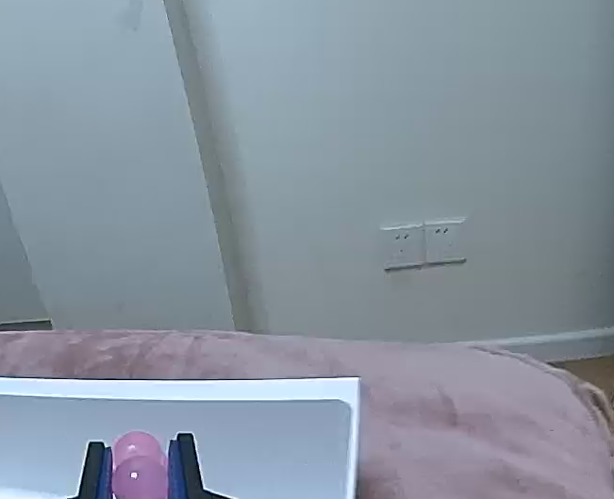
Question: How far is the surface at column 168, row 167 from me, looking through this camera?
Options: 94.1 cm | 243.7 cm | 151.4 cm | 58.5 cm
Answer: 94.1 cm

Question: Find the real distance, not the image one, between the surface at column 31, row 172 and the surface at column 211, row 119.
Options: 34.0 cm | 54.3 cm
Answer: 34.0 cm

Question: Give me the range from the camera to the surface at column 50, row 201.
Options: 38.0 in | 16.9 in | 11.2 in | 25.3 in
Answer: 38.0 in

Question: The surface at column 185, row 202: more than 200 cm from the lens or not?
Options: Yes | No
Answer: No

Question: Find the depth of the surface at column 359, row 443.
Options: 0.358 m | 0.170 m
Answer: 0.358 m

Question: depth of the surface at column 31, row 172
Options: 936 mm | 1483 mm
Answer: 936 mm

